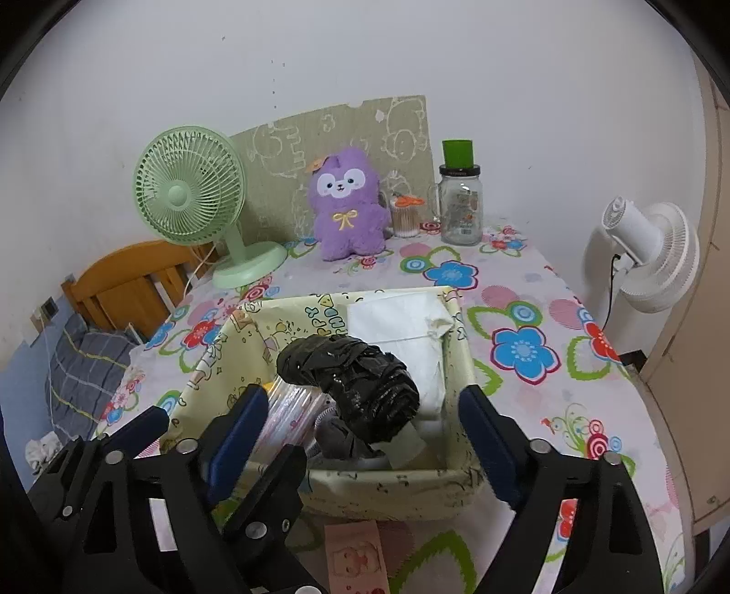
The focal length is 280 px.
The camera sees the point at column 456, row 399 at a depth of 160 mm.
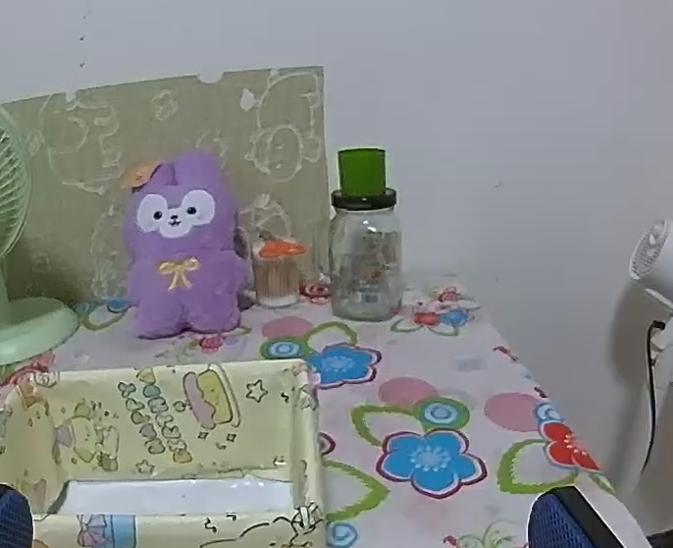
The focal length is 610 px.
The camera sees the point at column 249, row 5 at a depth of 704 mm.
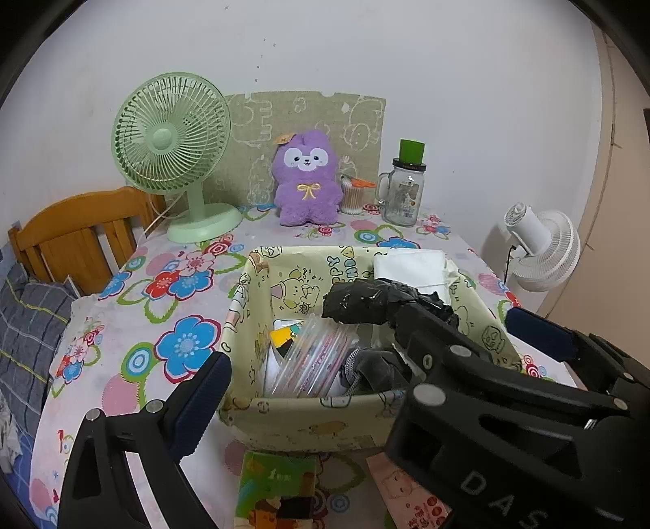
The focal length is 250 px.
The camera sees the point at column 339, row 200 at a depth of 513 mm.
